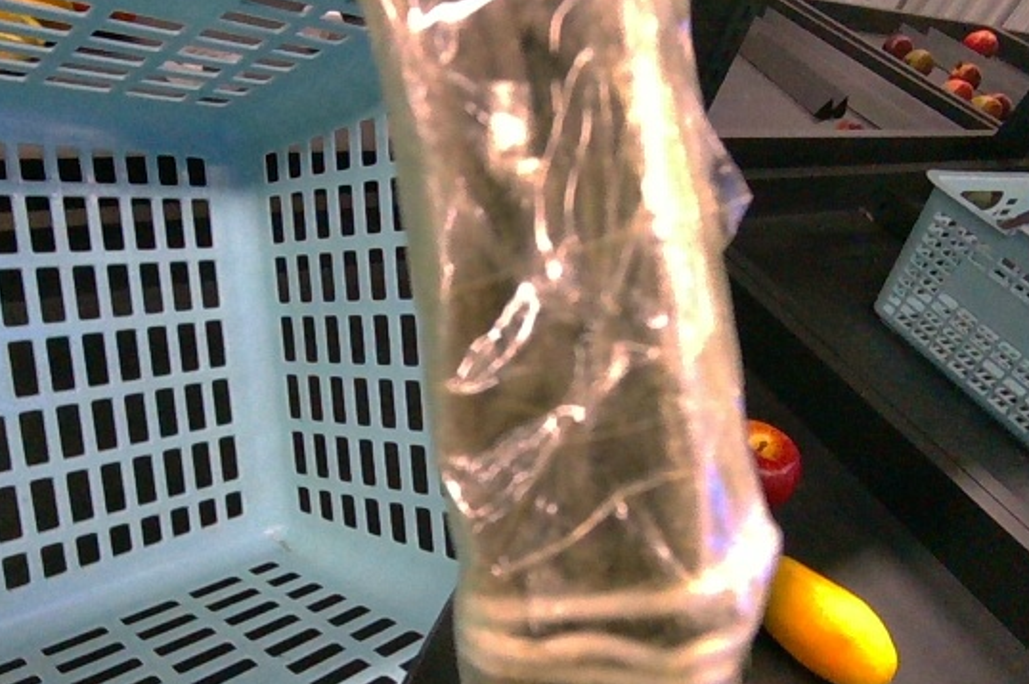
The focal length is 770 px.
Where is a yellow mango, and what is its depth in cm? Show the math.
Position in the image: (819, 619)
Opposite edges: (807, 666), (852, 593)
Apparent size = √((852 − 807)² + (666 − 593)²) = 86 px
Physical size ≈ 6.6 cm
Distance = focal length × physical size ÷ apparent size = 770 × 6.6 ÷ 86 = 59.1 cm
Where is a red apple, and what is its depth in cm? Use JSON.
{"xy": [781, 467], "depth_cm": 68.4}
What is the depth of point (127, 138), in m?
0.297
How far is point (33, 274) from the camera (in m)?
0.289
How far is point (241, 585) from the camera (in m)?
0.340
